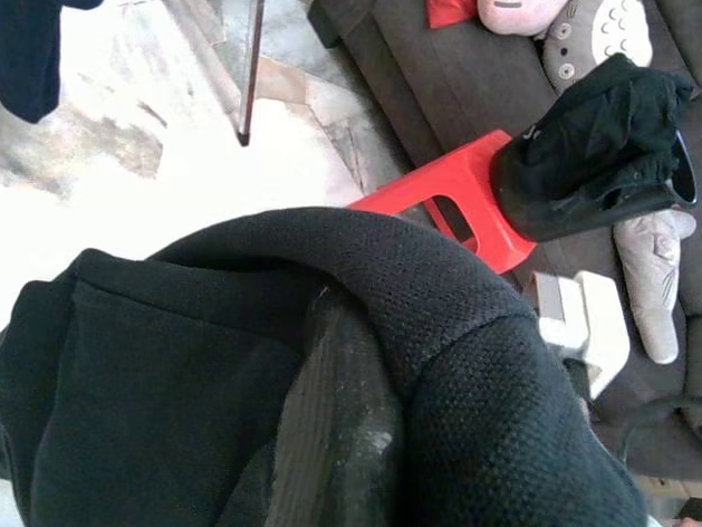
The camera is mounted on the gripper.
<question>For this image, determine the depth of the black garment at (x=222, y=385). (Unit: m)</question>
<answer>Approximately 0.12 meters.</answer>
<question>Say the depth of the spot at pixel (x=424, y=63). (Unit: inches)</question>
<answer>Looks like 44 inches.</answer>
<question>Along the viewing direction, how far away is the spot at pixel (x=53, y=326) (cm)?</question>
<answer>That's 15 centimeters.</answer>
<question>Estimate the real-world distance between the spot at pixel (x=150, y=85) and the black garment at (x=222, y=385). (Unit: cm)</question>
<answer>About 99 centimeters.</answer>
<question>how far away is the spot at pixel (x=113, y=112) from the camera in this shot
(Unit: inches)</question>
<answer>That's 35 inches.</answer>
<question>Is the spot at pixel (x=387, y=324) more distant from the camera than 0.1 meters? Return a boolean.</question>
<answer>False</answer>
